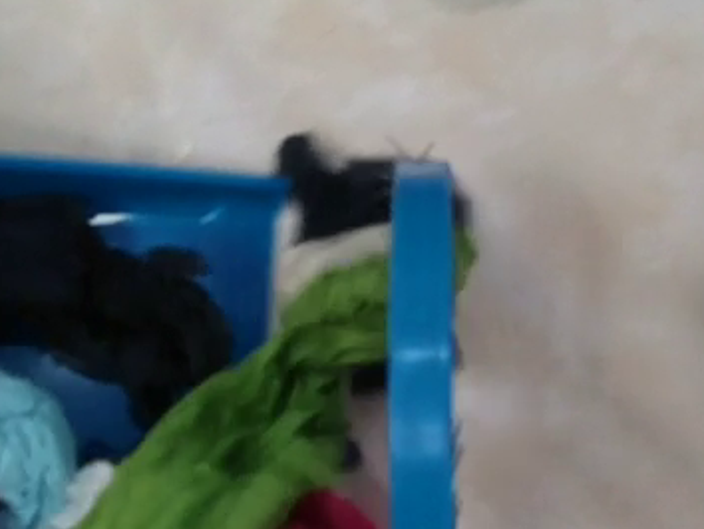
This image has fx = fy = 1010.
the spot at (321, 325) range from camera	210 mm
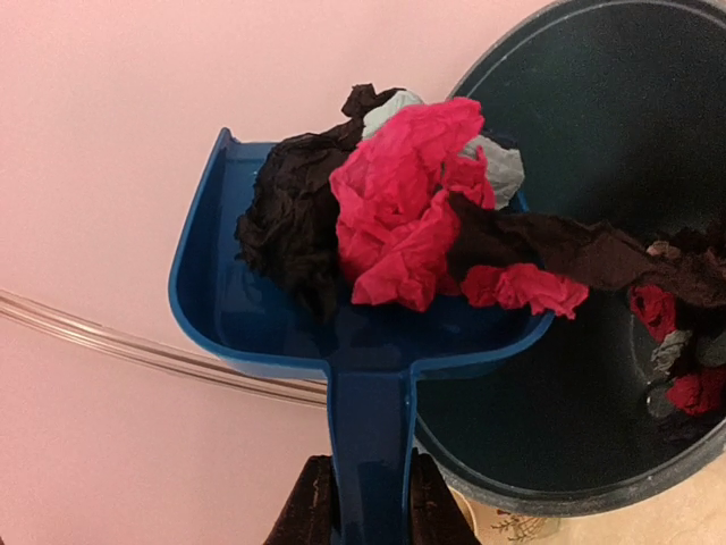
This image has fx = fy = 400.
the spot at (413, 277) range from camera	113 mm
